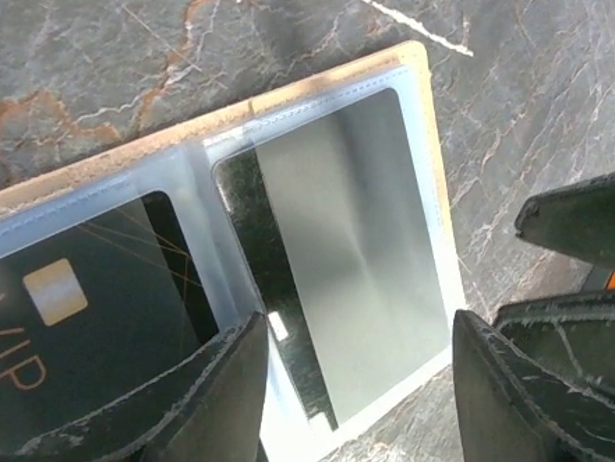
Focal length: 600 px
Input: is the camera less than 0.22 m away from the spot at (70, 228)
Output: yes
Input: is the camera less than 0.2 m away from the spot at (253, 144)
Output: yes
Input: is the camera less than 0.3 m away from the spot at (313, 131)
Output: yes
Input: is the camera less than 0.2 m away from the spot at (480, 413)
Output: yes
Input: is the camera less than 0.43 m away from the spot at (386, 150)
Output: yes
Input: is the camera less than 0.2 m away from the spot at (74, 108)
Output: yes
